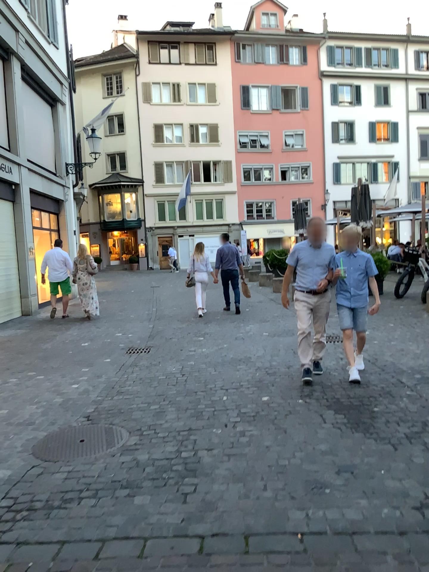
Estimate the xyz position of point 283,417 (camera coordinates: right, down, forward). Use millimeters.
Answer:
(560, 1100, 3787)

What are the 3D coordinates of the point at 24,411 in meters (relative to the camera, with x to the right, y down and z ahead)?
(-1.73, 1.20, 4.35)

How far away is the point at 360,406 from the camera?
398 centimetres

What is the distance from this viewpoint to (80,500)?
271 cm

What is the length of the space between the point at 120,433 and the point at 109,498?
1.01m

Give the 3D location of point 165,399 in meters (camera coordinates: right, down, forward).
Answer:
(-0.45, 1.13, 4.47)

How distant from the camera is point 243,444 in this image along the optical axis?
10.8 ft

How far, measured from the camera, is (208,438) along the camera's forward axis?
347 centimetres

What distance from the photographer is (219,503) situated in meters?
2.55

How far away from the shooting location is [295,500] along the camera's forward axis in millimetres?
2533

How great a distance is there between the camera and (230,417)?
386 centimetres

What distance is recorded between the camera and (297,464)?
295cm

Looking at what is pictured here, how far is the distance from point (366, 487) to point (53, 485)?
1.86 m

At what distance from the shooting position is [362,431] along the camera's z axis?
345 cm
